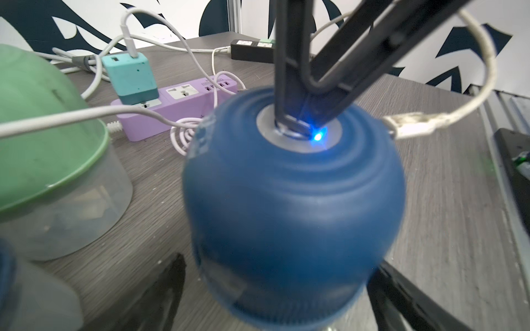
### If the photo were mistakenly rotated 180 degrees and then flipped top-to-bottom, which side of centre would the purple power strip @ (177, 99) be on, left or right? Format: JSON
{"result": "right"}

### Say the purple power strip @ (177, 99) is blown rightward. Does it drift toward the middle or the edge of the image? Format: JSON
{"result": "the middle"}

